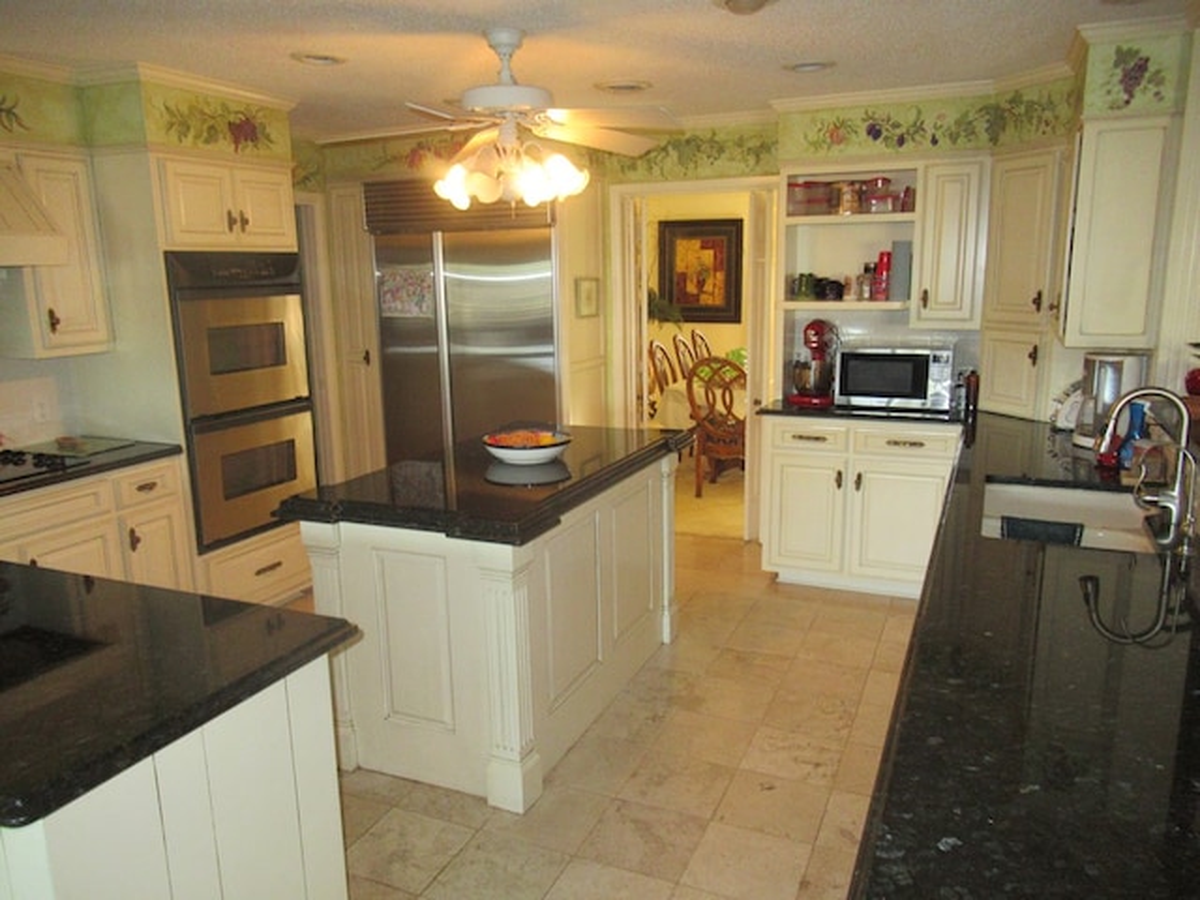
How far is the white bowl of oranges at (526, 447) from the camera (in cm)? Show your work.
Opposite edges: (482, 441), (570, 441)
True size ≈ 30.5 cm
Size in the image = 570 − 482 = 88 px
Focal length ≈ 880 px
Distance from the camera = focal length × true size / size in the image = 880 × 30.5 / 88 = 305.0 cm
